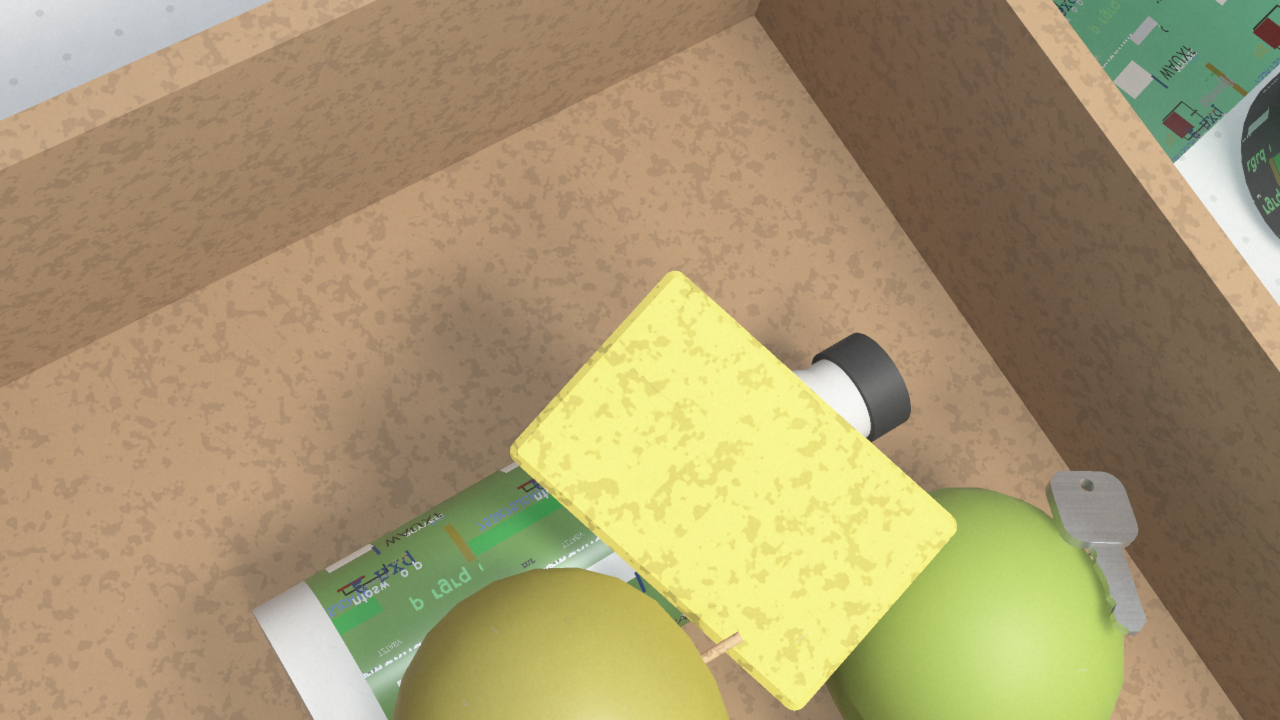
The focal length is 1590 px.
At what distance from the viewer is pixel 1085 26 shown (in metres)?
0.470

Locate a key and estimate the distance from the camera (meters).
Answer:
(1100, 533), 0.411 meters

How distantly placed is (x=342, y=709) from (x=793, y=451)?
0.410 feet

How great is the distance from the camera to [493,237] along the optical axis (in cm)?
49.3

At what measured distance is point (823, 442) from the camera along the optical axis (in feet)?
1.249

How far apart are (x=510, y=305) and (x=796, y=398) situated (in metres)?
0.133

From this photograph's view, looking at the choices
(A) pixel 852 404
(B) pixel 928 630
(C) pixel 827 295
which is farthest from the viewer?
(C) pixel 827 295

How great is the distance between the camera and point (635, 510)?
37.8 cm

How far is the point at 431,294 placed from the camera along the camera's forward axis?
1.589 ft

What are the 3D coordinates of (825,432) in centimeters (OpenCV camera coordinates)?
(4.5, 1.7, 38.1)

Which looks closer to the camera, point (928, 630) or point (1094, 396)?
point (928, 630)

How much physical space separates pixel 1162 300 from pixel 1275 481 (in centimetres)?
5.5

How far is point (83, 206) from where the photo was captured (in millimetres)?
390

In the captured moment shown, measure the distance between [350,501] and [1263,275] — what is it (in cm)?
31.1

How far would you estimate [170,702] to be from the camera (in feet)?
1.427

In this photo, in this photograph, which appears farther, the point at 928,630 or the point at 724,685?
the point at 724,685

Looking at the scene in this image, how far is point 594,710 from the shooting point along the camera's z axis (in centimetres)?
32.5

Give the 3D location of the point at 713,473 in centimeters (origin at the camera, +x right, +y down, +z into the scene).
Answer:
(1.8, 2.7, 37.9)
